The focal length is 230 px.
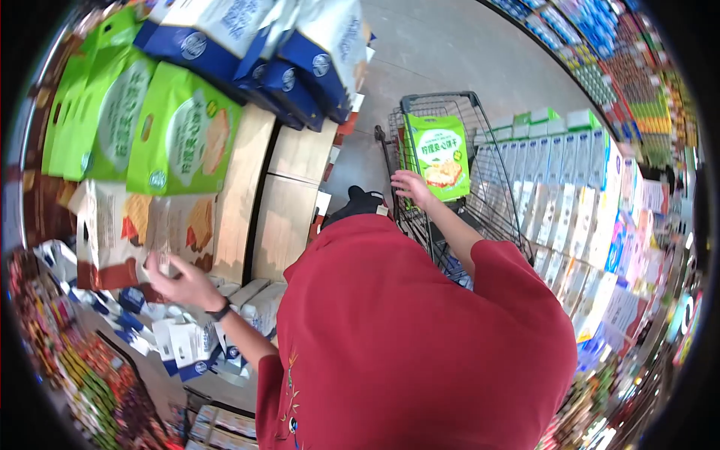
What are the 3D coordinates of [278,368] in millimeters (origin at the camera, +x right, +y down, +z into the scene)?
(-152, 281, 362)

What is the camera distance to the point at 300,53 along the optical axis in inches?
14.28

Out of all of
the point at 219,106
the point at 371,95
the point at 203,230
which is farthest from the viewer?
the point at 371,95

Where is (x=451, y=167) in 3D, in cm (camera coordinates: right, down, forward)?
(39.4, -23.0, 90.2)

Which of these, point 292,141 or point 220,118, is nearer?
point 220,118

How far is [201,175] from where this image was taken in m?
0.505

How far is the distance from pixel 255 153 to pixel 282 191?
0.195 meters

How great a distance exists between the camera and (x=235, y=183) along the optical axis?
652mm

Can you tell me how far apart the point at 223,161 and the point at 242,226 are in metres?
0.216

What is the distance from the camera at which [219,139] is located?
536mm

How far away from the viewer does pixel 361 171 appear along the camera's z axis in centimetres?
159.4

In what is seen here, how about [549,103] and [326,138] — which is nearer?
[326,138]

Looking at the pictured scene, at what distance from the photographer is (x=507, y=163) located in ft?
3.833

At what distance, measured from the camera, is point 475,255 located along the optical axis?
0.356m

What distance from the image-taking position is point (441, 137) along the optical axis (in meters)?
0.862

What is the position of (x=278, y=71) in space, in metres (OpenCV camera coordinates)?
(-0.161, -0.306, 0.377)

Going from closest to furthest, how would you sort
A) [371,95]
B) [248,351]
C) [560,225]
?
1. [248,351]
2. [560,225]
3. [371,95]

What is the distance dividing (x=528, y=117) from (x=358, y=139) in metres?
1.167

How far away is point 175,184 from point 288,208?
44.3 centimetres

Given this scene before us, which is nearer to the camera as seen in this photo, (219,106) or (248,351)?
(248,351)

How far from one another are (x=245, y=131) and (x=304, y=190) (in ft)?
0.980

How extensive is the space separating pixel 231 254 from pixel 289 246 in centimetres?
22.7

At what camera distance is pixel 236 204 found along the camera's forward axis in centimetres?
66.1
